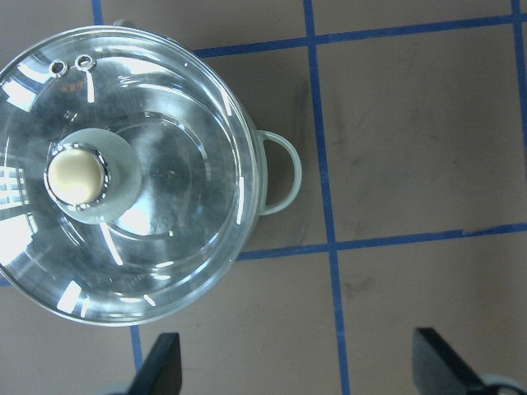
What's the along-axis gap between the gripper tips and the lid in m?
About 0.122 m
The beige knob within 0.3 m of the fingers' ends?
Yes
Quick one: in the hand's frame, is the lid up or down from the tool line, and how far in m?
Up 0.061 m
I'm aiming for the lid: left or right from here?
Left
